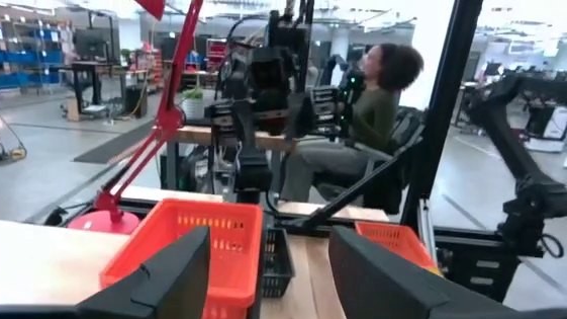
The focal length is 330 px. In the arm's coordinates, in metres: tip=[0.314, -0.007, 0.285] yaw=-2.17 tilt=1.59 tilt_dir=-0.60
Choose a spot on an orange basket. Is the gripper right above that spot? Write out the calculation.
Orange basket: at (234, 257)
Spot straight below the gripper: below the image
Error right in the image: about -0.016 m
Error up in the image: about 0.231 m
Image right, in the arm's axes = (cos(yaw), sin(yaw)) = (cos(-2.17), sin(-2.17)) = (-0.564, -0.826)
Image up, in the arm's axes = (-sin(yaw), cos(yaw)) = (0.826, -0.564)
Move = error right * image right + error up * image up = -0.016 * (-0.564, -0.826) + 0.231 * (0.826, -0.564) = (0.200, -0.117) m
Target = tip + move = (0.314, -0.007) + (0.200, -0.117) = (0.514, -0.124) m
Distance to move = sqrt(0.200^2 + (-0.117)^2) = 0.232 m
Lined up (within 0.02 m)? 0.232 >= 0.02, so no
